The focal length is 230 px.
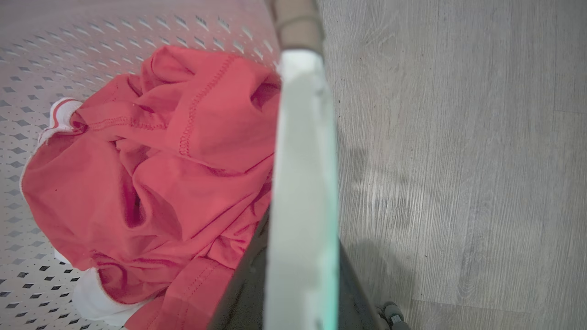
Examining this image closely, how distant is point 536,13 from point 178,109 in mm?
538

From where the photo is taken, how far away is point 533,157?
1.041 ft

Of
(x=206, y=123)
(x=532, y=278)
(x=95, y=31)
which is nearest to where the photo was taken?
(x=206, y=123)

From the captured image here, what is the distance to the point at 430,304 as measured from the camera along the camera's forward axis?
1.052ft

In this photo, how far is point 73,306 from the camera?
176mm

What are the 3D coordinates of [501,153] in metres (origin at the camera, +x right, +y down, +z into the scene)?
(0.313, -0.015, 0.326)

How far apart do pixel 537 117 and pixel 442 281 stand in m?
0.28

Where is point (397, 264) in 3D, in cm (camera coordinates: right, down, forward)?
(15.6, 14.9, 33.1)

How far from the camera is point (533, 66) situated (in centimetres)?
32.5

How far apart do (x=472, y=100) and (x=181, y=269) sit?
1.417ft

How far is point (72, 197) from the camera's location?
15.9cm

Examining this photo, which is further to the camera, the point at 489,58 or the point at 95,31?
the point at 489,58

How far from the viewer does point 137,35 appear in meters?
0.14

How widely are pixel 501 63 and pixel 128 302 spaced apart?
1.794 ft

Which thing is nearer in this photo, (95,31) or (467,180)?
(95,31)

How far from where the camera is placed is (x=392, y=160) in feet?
1.15

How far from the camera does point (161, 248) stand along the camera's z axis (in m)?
0.15

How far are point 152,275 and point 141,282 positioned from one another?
0.02 m

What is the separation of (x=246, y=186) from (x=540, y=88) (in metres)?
0.46

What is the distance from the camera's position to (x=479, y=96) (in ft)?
1.10

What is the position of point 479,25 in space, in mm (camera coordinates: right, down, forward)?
(298, -218, 342)

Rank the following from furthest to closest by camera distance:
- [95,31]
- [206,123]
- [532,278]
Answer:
1. [532,278]
2. [95,31]
3. [206,123]

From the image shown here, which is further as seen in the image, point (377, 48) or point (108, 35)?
point (377, 48)
